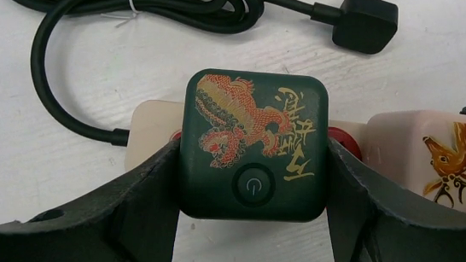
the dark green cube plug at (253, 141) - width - 54 mm
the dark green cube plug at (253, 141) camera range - 121 mm
